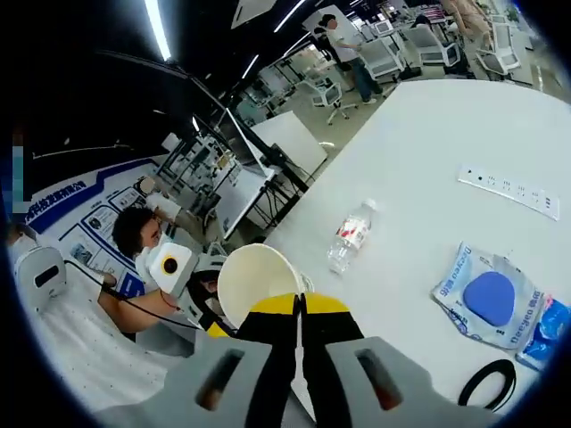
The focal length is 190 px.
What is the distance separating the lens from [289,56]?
409.6 cm

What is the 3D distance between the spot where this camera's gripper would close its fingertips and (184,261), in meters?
0.198

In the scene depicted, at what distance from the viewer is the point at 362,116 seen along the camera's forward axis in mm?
2350

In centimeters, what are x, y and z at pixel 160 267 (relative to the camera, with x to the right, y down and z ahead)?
(-17.9, 7.9, 19.3)

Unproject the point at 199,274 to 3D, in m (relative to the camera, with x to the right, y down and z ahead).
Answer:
(-0.145, 0.100, 0.247)

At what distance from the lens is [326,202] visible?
56.4cm

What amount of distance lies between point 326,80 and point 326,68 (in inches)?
12.44

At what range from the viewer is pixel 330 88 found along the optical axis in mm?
2461

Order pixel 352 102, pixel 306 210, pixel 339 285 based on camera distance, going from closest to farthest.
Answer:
1. pixel 339 285
2. pixel 306 210
3. pixel 352 102

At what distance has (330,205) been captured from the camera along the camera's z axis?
1.784ft

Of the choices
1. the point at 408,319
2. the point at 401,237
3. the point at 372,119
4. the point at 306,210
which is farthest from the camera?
the point at 372,119

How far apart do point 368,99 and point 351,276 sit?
9.935 ft

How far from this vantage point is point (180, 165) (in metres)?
4.233

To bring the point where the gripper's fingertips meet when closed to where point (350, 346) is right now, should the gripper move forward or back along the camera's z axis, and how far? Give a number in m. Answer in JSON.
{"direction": "back", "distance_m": 0.076}

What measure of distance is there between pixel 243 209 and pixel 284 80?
5494mm

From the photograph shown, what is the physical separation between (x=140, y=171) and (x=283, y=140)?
3370mm

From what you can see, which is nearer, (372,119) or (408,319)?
(408,319)

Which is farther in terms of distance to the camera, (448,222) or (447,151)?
(447,151)

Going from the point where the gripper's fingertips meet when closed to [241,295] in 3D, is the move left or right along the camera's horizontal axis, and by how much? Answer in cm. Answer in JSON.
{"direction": "left", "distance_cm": 5.8}

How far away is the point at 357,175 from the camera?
542mm

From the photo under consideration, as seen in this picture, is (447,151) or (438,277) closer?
(438,277)

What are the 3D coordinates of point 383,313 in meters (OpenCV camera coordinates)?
(0.155, 0.186, 0.269)

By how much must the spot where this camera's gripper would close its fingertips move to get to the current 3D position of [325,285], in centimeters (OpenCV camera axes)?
(5.5, 11.6, 26.0)

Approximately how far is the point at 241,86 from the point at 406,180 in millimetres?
5768

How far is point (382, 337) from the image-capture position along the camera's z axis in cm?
23.9

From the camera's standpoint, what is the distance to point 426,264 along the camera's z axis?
0.267 meters

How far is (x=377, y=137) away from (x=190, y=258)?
648mm
